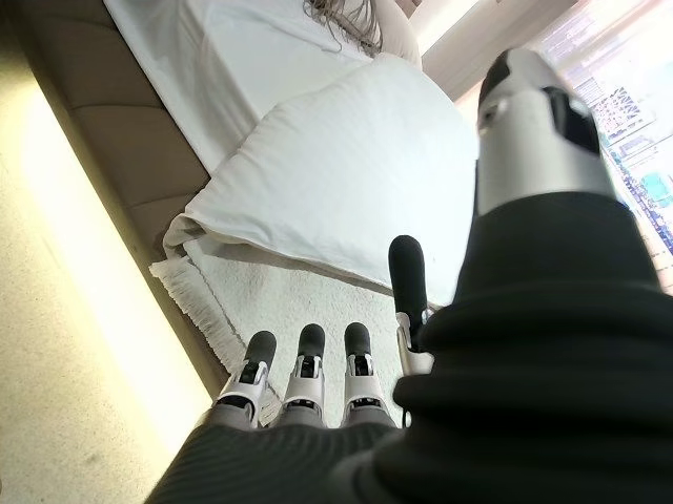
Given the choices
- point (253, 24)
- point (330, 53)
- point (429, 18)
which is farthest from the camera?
point (429, 18)

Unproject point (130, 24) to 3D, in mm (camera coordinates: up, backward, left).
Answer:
(455, -626, 388)

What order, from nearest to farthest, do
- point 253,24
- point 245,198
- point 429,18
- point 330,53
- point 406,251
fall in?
point 406,251 → point 245,198 → point 253,24 → point 330,53 → point 429,18

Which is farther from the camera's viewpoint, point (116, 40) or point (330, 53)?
point (330, 53)

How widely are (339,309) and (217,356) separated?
0.642ft

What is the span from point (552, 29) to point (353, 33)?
80.61 inches

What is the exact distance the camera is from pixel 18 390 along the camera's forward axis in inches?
18.24

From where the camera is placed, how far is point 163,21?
1.964ft

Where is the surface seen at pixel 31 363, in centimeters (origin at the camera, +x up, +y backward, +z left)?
(-16.0, -48.5, 45.0)

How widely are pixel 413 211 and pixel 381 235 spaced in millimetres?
100

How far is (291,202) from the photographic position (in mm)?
459

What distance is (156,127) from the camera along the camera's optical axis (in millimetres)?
591

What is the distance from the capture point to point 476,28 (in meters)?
2.571

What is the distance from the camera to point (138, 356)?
0.584 meters

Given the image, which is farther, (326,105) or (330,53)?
(330,53)

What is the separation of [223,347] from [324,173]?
296mm

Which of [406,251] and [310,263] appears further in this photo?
[310,263]

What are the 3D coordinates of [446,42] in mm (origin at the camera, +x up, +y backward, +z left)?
(1821, -2728, -980)

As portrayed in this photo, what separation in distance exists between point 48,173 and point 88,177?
0.139 meters

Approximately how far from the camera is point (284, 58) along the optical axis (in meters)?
0.708

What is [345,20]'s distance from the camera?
3.796ft

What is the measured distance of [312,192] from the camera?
0.469 m

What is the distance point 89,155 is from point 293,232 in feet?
1.242
